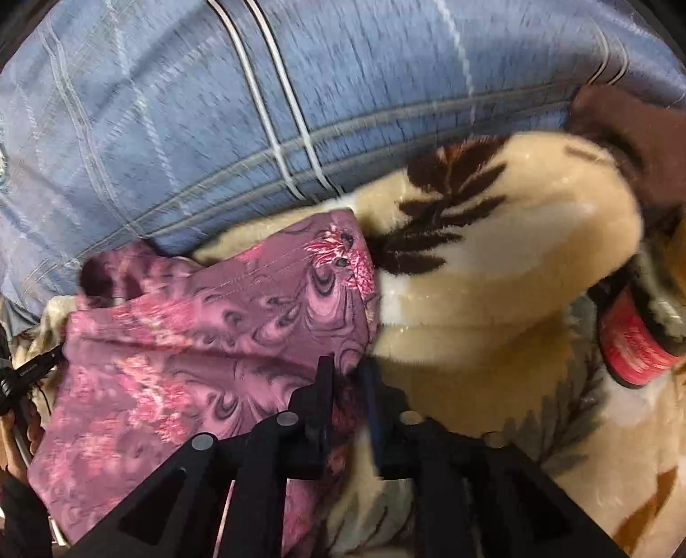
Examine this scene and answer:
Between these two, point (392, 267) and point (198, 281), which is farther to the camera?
point (198, 281)

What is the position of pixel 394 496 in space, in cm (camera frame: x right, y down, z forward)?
(2.1, 8.9, 8.7)

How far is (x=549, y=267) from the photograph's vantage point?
8.8 centimetres

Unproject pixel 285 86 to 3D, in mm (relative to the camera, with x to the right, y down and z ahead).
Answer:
(-25, -84, 98)

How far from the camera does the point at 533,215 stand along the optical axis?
8.4 cm

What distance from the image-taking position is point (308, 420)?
7.6cm

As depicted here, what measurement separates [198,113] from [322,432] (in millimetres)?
153

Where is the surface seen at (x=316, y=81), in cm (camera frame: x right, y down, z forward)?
(-1.1, -8.3, 9.5)

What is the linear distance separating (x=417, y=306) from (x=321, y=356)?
0.045m

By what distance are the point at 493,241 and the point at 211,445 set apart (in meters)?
0.118

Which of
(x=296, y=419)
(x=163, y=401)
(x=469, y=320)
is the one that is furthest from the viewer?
(x=163, y=401)

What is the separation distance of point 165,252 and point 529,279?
227mm

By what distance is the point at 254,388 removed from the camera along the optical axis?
4.41 inches

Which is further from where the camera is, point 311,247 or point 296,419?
point 311,247

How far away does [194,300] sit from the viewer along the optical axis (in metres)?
0.137

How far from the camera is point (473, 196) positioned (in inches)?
3.75

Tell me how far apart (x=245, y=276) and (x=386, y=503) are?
12.5 cm

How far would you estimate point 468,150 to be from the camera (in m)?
0.093

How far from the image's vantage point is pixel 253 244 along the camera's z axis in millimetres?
144

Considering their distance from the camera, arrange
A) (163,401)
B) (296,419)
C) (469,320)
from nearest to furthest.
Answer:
(296,419) → (469,320) → (163,401)

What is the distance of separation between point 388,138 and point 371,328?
8.1 cm

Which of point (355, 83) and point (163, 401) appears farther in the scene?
point (163, 401)

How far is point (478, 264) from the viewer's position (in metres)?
0.099
